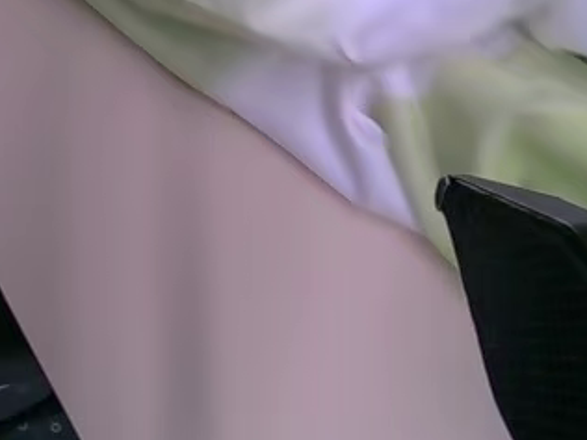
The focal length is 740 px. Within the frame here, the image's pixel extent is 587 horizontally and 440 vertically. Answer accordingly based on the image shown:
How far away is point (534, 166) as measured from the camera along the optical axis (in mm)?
228

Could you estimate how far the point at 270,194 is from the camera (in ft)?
0.780

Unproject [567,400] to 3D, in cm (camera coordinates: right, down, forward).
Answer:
(2.7, 1.8, 8.0)

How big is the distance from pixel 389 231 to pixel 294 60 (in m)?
0.060

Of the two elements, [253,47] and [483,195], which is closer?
[483,195]

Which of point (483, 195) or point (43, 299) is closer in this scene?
point (483, 195)

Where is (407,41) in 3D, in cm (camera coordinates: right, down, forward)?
(3.4, -5.4, 22.5)

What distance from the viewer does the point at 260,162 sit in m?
0.239

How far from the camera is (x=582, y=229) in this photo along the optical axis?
8.1 centimetres

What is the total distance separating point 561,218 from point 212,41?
166 millimetres

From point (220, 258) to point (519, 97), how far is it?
10.1 cm

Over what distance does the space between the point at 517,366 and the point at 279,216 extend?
151 mm

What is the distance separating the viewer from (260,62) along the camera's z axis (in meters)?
0.227

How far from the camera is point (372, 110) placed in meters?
0.229

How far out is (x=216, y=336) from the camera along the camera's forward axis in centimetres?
22.9

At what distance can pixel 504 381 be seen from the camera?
0.307ft

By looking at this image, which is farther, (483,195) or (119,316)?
(119,316)

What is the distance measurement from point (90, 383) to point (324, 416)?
7.0cm

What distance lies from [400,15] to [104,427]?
0.150 metres

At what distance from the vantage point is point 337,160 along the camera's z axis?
0.231m

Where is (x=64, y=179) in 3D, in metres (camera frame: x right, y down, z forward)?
(-0.075, -0.013, 0.233)
